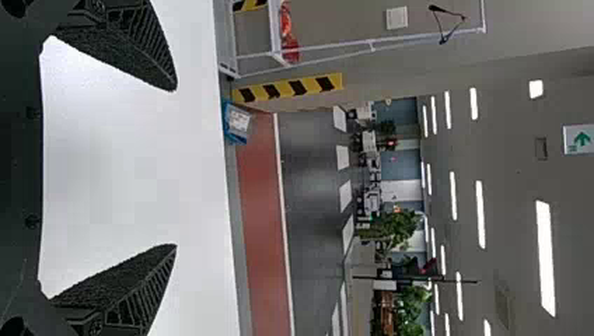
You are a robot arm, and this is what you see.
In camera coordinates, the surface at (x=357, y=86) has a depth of 2.03 metres.
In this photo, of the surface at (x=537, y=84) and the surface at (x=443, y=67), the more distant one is the surface at (x=537, y=84).
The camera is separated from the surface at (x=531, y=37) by 1.64 metres.
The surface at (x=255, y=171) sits 2.67 metres from the camera.
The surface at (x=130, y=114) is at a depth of 0.30 metres.
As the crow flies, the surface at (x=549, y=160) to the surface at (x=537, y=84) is 0.83 metres.
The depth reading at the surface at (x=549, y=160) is 3.18 metres.
